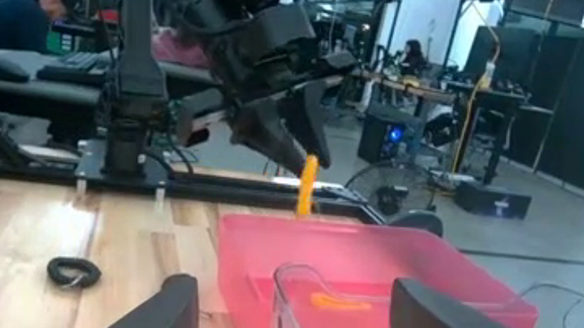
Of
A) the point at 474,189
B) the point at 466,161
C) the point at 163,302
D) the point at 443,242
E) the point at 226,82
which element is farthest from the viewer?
the point at 466,161

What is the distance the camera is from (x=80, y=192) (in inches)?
26.81

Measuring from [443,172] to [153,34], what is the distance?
14.135 feet

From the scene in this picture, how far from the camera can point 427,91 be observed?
4.842m

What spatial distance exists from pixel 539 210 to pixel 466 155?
80.1cm

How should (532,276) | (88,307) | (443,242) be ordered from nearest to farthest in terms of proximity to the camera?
(88,307) → (443,242) → (532,276)

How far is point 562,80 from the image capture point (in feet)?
17.579

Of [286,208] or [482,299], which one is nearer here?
[482,299]

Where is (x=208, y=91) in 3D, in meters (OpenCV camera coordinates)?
(-0.072, -0.061, 0.448)

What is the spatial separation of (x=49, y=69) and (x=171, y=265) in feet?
2.468

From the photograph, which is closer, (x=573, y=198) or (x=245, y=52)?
(x=245, y=52)

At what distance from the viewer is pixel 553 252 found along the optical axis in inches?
147.18

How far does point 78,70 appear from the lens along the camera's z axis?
1.117 meters

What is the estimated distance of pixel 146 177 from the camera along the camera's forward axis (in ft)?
2.401

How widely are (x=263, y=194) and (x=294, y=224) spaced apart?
245mm

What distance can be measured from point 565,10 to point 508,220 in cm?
224.1

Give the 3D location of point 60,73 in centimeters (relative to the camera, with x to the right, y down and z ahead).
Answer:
(-49.2, -19.1, 109.9)

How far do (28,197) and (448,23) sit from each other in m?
5.305

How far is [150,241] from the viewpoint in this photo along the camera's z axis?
0.584m

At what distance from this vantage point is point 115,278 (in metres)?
0.486

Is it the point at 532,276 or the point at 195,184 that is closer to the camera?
the point at 195,184

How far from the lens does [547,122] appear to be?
17.791 feet

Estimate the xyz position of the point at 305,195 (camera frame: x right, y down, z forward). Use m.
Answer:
(0.012, 0.031, 0.513)
